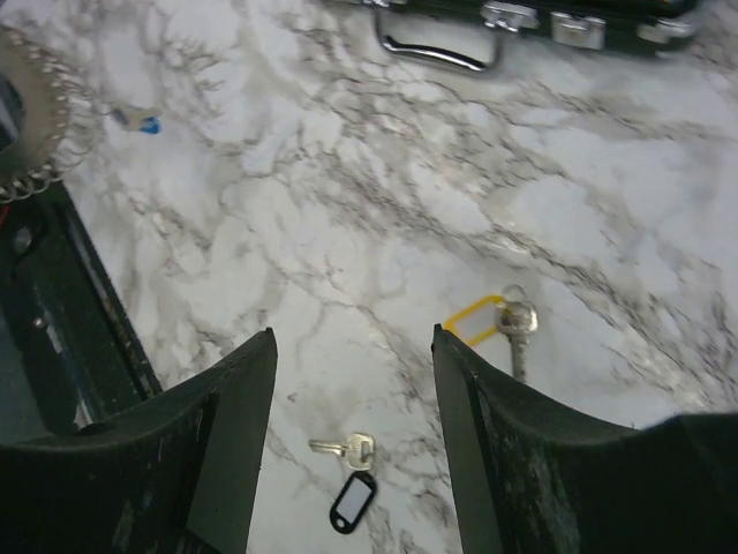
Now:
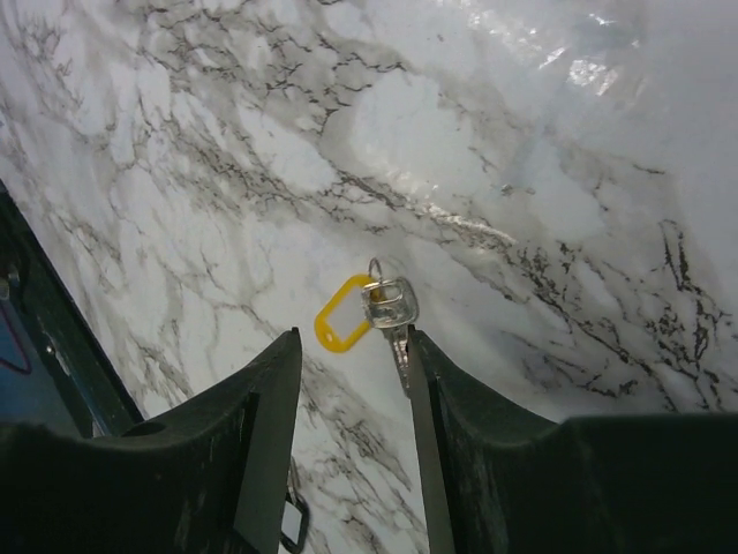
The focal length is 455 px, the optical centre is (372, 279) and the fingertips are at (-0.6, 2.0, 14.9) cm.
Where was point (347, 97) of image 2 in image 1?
[514, 181]
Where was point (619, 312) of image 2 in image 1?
[682, 339]
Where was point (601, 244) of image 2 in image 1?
[676, 299]
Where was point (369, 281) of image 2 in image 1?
[500, 300]
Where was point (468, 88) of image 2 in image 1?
[606, 198]
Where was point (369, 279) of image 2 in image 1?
[501, 299]
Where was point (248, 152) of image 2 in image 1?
[410, 195]
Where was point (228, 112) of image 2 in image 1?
[399, 164]
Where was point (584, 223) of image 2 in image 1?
[667, 286]
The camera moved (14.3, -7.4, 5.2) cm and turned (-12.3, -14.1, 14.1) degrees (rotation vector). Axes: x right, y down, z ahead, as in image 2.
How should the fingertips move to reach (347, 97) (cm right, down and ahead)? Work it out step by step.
Match in image 1: (514, 181)
Lens distortion: small
Corrected for the turn = (514, 181) rotated by (12.3, 14.1, -14.1) degrees = (620, -1)
Disparity in x = 620 - 347 = 273 px
Pixels from centre = 620 - 372 = 248 px
Depth = (focal length * move right - pixels from centre * move ahead) / disparity = (455 * 14.3 - 248 * 5.2) / 273 = (6506.5 - 1289.6) / 273 = 5216.9 / 273 = 19.1 cm
Right of the camera = (x - centre x) * depth / focal length = (347 - 372) * 19.1 / 455 = -1.0 cm
Down from the camera = (y - centre y) * depth / focal length = (97 - 279) * 19.1 / 455 = -7.6 cm
From the fingertips = (right, down, depth) - fingertips = (-1.0, -7.6, 19.1) - (-0.6, 2.0, 14.9) = (-0.4, -9.6, 4.2) cm
Is that point where the fingertips would close? no
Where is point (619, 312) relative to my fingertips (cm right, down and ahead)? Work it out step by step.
Match in image 1: (682, 339)
Lens distortion: small
Corrected for the turn = (682, 339) rotated by (12.3, 14.1, -14.1) degrees = (884, 130)
Disparity in x = 884 - 619 = 265 px
Pixels from centre = 884 - 372 = 512 px
Depth = (focal length * move right - pixels from centre * move ahead) / disparity = (455 * 14.3 - 512 * 5.2) / 265 = (6506.5 - 2662.4) / 265 = 3844.1 / 265 = 14.5 cm
Right of the camera = (x - centre x) * depth / focal length = (619 - 372) * 14.5 / 455 = 7.9 cm
Down from the camera = (y - centre y) * depth / focal length = (312 - 279) * 14.5 / 455 = 1.1 cm
From the fingertips = (right, down, depth) - fingertips = (7.9, 1.1, 14.5) - (-0.6, 2.0, 14.9) = (8.5, -0.9, -0.4) cm
Is that point where the fingertips would close? no
